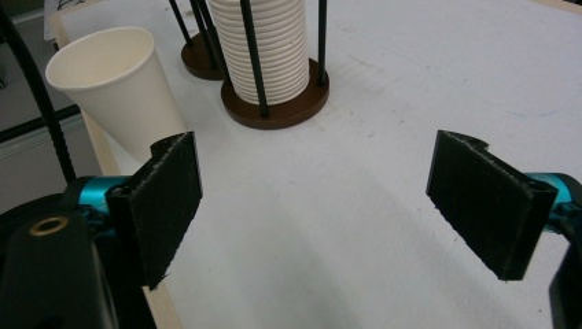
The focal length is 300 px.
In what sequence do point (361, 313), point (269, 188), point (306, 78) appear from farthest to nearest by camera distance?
point (306, 78)
point (269, 188)
point (361, 313)

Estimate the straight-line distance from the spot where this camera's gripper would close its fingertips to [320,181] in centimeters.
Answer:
11.7

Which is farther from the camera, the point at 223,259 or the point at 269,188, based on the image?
the point at 269,188

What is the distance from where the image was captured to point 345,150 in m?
0.246

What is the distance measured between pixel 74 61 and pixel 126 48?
3.7 centimetres

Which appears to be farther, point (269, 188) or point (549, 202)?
point (269, 188)

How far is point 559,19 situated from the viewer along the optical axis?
0.333 metres

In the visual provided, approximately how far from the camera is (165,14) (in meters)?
0.449

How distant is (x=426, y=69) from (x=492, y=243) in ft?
0.876

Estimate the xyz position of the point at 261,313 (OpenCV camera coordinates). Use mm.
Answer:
(-17, 88, 174)

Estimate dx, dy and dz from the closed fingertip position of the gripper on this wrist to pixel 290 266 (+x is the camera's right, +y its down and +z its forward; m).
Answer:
(-0.009, 0.059, 0.077)

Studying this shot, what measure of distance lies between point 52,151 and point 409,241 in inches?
58.11

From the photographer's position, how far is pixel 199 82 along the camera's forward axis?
0.326 meters

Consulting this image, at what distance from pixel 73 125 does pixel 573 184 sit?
1.608 metres

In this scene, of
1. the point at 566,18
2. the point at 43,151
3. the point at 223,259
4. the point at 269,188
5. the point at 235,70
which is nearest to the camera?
the point at 223,259

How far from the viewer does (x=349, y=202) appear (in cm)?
21.5

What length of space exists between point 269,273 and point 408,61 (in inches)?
10.15

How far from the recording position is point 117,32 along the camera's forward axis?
22.5 centimetres

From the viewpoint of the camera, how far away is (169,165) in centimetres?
8.6

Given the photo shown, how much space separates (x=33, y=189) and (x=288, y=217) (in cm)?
130.4

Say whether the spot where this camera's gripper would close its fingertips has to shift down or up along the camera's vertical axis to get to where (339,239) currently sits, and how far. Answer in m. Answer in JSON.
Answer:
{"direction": "down", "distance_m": 0.043}

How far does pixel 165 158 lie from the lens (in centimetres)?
8.4

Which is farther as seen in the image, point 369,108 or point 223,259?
point 369,108

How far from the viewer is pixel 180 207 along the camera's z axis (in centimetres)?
9.2

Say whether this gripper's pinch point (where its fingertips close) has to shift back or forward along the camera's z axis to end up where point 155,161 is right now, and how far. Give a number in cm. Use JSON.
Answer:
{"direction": "back", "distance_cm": 2.9}

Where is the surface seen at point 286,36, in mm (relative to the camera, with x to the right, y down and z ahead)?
(-3, -98, 229)

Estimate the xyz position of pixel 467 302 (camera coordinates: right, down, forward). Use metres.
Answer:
(0.100, 0.078, 0.167)
